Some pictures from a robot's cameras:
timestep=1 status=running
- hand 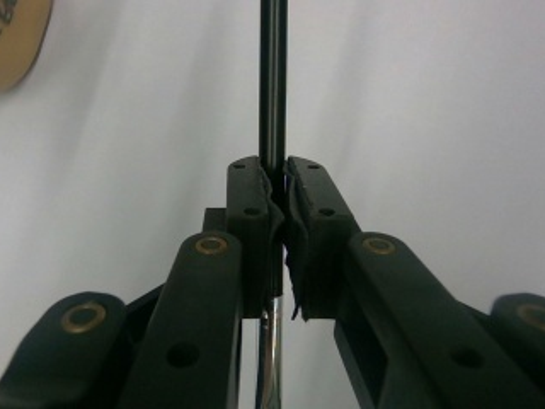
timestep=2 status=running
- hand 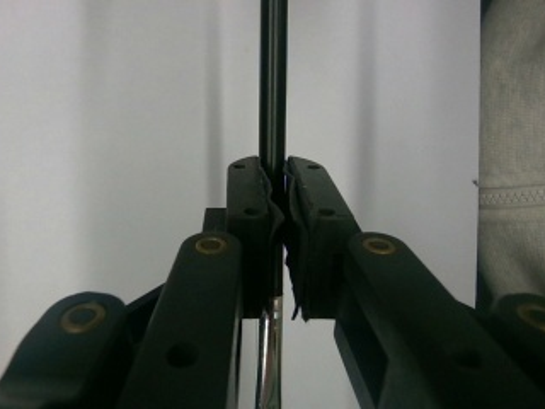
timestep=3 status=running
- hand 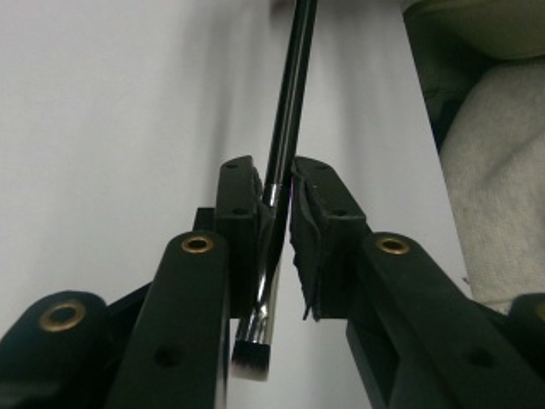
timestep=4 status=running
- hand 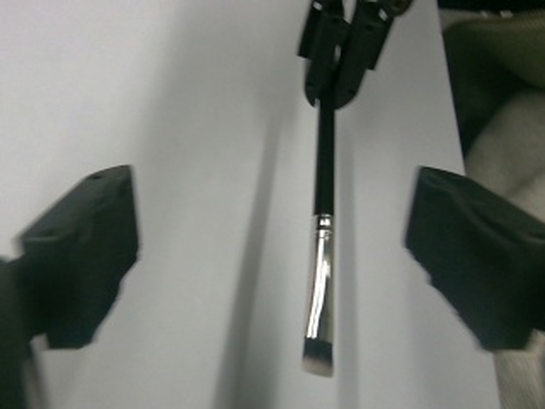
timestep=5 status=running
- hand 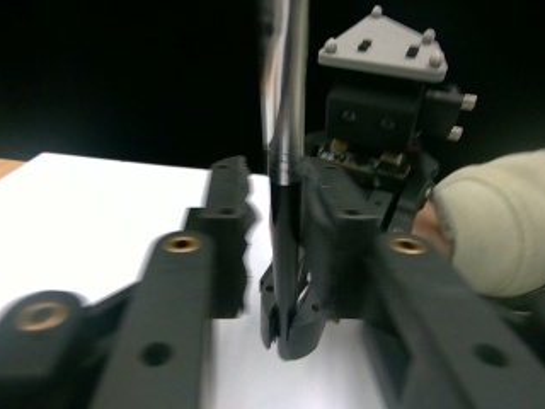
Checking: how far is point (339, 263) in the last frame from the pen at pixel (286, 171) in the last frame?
Best guess: 3.3 cm.
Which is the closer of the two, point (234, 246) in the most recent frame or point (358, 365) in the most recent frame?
point (234, 246) in the most recent frame
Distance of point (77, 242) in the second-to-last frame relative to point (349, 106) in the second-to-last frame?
They're about 19.3 cm apart.
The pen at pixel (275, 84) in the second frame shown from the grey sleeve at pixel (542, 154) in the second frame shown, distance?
roughly 18.0 cm
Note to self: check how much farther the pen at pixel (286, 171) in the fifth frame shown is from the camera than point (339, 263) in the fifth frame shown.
By about 2.2 cm.
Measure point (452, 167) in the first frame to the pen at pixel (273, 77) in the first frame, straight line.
The distance is about 11.9 cm.
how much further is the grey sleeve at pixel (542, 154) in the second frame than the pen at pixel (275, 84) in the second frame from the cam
Roughly 11.1 cm farther from the camera.
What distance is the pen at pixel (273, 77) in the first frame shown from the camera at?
Somewhere near 9.5 cm.
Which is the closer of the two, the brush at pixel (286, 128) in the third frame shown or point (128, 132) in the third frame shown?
Pretty sure it's the brush at pixel (286, 128) in the third frame shown.
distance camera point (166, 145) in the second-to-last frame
19.6 cm or so.
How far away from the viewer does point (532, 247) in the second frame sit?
The camera is 21.4 cm from point (532, 247) in the second frame.
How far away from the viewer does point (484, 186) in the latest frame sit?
It's roughly 29.3 cm from the lens.
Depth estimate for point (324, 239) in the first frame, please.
Close to 8.0 cm.
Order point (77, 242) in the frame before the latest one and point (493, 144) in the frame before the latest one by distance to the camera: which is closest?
That's point (77, 242) in the frame before the latest one.
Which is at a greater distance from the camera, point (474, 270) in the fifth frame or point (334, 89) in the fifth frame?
Point (474, 270) in the fifth frame is the more distant one.
